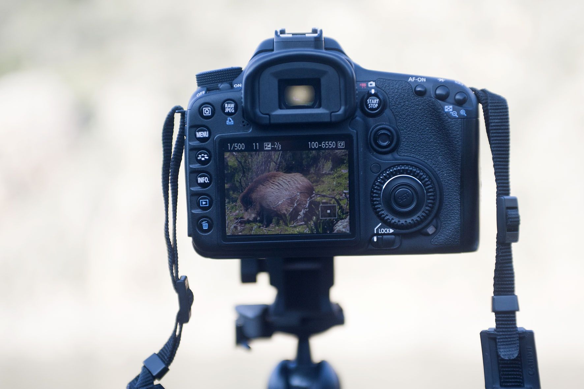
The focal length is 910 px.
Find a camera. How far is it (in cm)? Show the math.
Pixel: (329, 157)
Edge pixels: (184, 148), (476, 169)
Size in pixels = √((476 - 184)² + (169 - 148)²) = 293 px
Physical size ≈ 14.6 cm
Distance = focal length × physical size / size in pixels = 910 × 14.6 / 293 = 45.3 cm
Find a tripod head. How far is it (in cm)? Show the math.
Pixel: (292, 316)
Edge pixels: (284, 258), (303, 388)
Size in pixels = √((303 - 284)² + (388 - 258)²) = 131 px
Physical size ≈ 6.9 cm
Distance = focal length × physical size / size in pixels = 910 × 6.9 / 131 = 47.9 cm
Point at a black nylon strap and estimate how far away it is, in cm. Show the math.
Pixel: (504, 249)
Edge pixels: (492, 93), (511, 385)
Size in pixels = √((511 - 492)² + (385 - 93)²) = 293 px
Physical size ≈ 14.9 cm
Distance = focal length × physical size / size in pixels = 910 × 14.9 / 293 = 46.3 cm
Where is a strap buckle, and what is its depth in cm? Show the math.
Pixel: (184, 299)
Edge pixels: (183, 275), (184, 322)
Size in pixels = √((184 - 183)² + (322 - 275)²) = 47 px
Physical size ≈ 2.4 cm
Distance = focal length × physical size / size in pixels = 910 × 2.4 / 47 = 46.5 cm
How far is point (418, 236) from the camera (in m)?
0.46
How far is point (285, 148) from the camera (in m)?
0.45
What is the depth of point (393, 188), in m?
0.46
